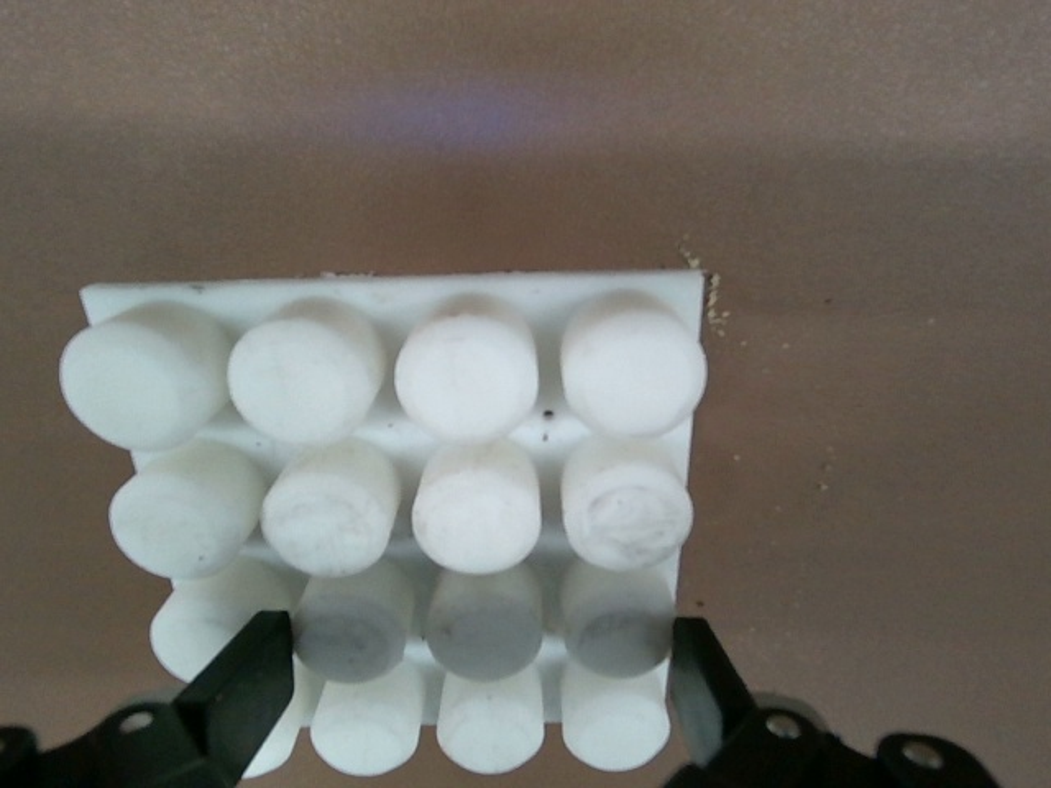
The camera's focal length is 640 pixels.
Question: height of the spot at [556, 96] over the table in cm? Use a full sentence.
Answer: Relative to the table, the height of the spot at [556, 96] is 0.0 centimetres.

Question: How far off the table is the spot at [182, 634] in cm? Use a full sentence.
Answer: Measured up from the table, the spot at [182, 634] is at 2.4 centimetres.

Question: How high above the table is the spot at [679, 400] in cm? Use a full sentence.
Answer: Measured up from the table, the spot at [679, 400] is at 2.3 centimetres.

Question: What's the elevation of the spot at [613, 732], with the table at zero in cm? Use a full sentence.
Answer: The spot at [613, 732] is 2.3 centimetres above the table.

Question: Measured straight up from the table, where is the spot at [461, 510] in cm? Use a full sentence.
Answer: Measured up from the table, the spot at [461, 510] is at 2.2 centimetres.

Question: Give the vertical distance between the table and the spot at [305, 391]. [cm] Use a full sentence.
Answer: Measured up from the table, the spot at [305, 391] is at 2.3 centimetres.

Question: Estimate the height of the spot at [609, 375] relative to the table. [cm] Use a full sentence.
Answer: Measured up from the table, the spot at [609, 375] is at 2.3 centimetres.

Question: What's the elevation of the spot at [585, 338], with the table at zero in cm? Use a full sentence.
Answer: Measured up from the table, the spot at [585, 338] is at 1.8 centimetres.

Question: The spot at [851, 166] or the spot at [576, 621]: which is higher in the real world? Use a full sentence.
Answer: Of the spot at [851, 166] and the spot at [576, 621], the spot at [576, 621] is higher.

